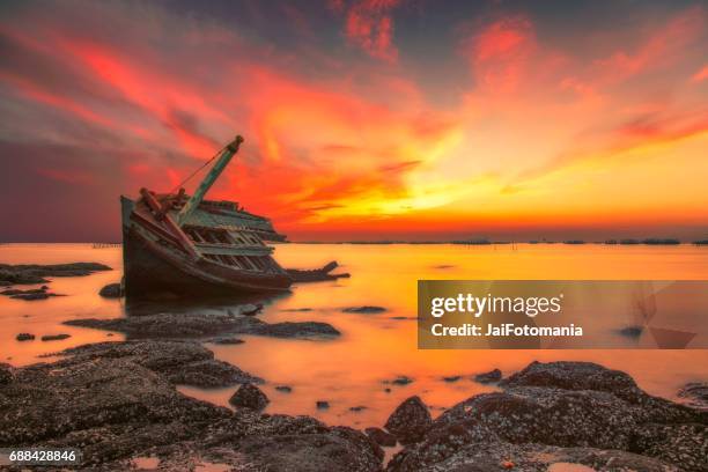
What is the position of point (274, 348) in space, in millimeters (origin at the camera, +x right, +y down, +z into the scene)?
(-3307, 4707, 18406)

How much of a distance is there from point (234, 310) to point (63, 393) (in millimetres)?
19306

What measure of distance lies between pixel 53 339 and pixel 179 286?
410 inches

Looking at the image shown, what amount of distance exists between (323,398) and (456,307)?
2114 cm

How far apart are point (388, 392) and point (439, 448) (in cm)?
617

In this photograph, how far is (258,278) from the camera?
3516 centimetres

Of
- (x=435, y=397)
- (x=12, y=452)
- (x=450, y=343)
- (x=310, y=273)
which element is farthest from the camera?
(x=310, y=273)

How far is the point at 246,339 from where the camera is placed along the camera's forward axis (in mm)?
19750

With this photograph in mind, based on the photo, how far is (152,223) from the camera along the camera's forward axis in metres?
28.9

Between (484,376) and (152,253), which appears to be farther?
(152,253)

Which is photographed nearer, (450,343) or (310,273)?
(450,343)

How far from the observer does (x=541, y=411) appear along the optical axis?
896cm

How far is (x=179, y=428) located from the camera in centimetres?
862

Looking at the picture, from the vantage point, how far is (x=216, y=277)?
30.7m

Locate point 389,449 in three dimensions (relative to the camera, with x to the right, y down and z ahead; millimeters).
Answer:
(742, 4488, 9273)

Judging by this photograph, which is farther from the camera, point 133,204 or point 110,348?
point 133,204

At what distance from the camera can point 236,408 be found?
11.0m

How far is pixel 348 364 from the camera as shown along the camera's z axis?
56.6 ft

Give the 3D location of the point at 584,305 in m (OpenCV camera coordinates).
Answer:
(17.12, 5.19, 32.72)

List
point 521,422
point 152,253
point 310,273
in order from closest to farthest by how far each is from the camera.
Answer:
point 521,422 → point 152,253 → point 310,273

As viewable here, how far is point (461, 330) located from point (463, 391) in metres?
10.2

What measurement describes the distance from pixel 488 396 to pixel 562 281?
53457 mm

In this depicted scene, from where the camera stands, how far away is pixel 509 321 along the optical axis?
2412 centimetres
